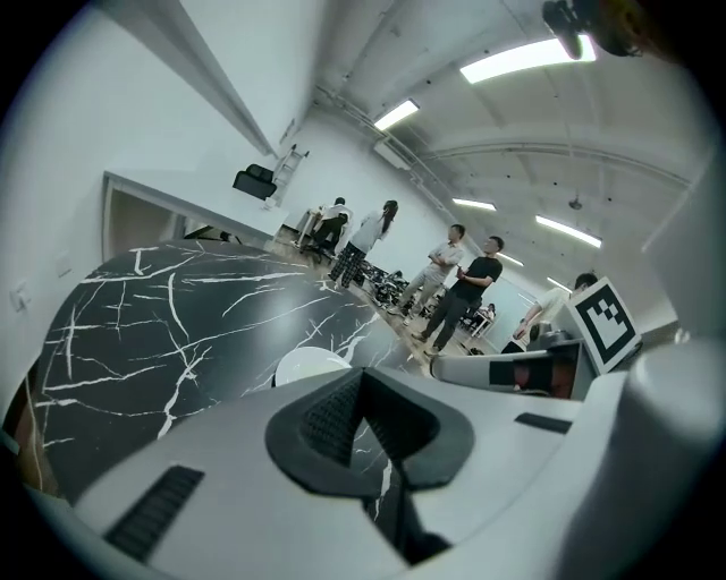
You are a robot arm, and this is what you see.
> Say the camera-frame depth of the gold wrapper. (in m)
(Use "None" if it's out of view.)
None
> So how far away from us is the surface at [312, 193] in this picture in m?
Around 3.65 meters.
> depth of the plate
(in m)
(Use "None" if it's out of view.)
Around 0.27 meters.
